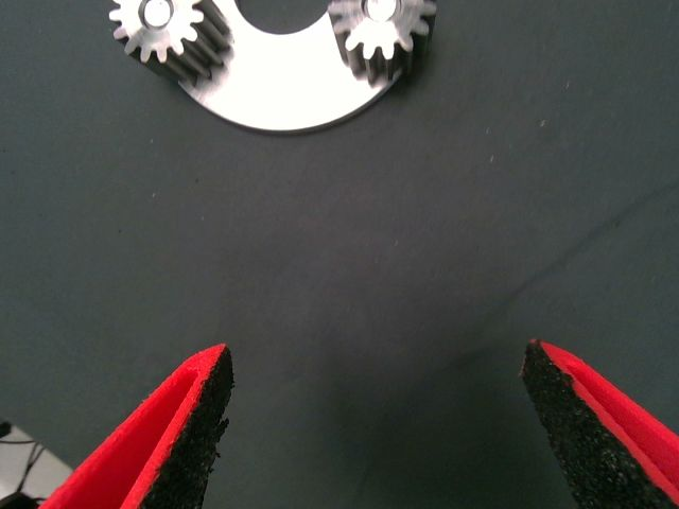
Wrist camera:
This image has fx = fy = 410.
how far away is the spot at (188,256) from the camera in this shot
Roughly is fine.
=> 20 cm
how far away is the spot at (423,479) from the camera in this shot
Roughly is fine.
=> 19 cm
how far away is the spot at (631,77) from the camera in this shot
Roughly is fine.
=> 18 cm
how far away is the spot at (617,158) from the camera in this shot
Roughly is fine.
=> 18 cm
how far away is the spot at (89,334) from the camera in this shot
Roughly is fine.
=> 21 cm
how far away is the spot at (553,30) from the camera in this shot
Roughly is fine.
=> 18 cm
